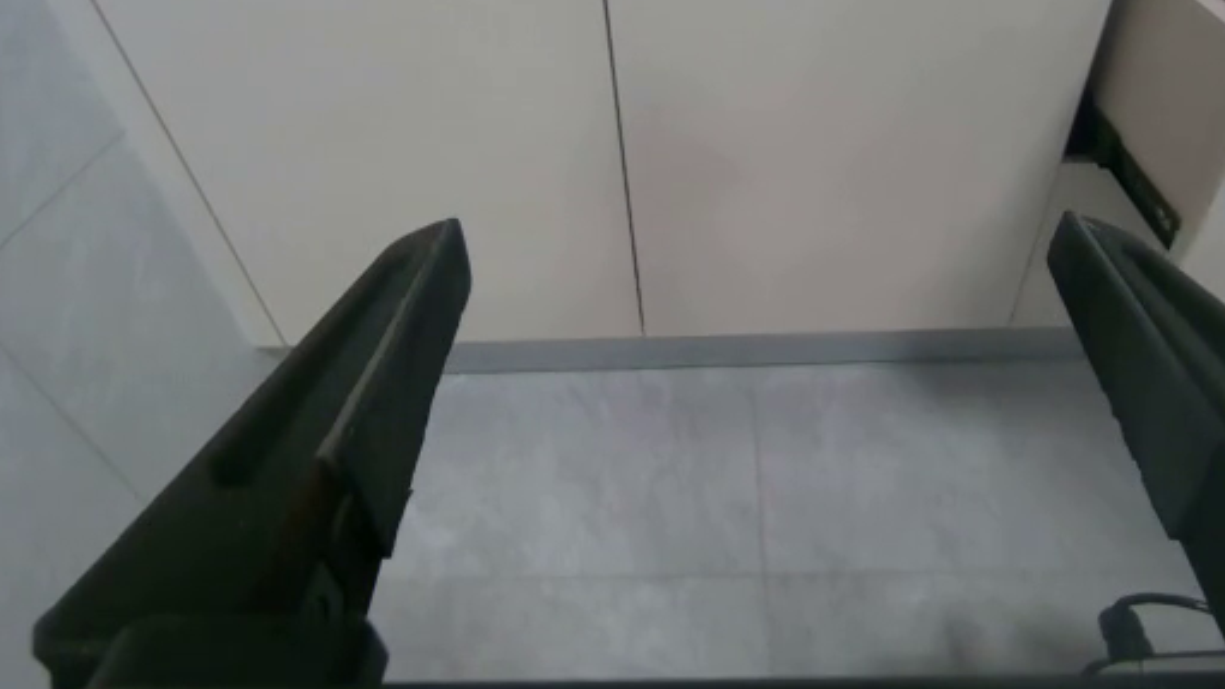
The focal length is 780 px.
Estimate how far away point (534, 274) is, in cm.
81.6
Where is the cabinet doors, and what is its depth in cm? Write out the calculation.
Location: (853, 54)
Endpoints: (618, 86), (1079, 86)
Size in pixels = 1079 - 618 = 461 px
Actual size ≈ 40.7 cm
Depth = focal length * actual size / size in pixels = 780 * 40.7 / 461 = 68.9 cm
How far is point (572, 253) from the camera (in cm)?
79.7
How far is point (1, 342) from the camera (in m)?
0.544
